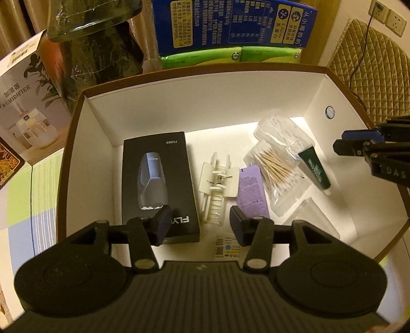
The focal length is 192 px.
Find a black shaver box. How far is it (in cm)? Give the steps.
Location: (158, 184)
Edges: (121, 195), (192, 185)
Span in the image = sqrt((192 - 121)^2 + (195 - 185)^2) = 72 px
Physical span ≈ 7.8 cm
Distance = focal length * physical span / span in the image = 192 * 7.8 / 72 = 20.8 cm
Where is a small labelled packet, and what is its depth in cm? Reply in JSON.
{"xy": [225, 245], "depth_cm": 19.4}
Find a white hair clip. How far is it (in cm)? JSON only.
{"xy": [215, 184], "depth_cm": 20.6}
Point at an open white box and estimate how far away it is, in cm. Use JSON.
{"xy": [205, 101], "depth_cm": 24.2}
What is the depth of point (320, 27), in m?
0.529
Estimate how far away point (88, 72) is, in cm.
19.5
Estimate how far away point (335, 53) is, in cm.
56.6
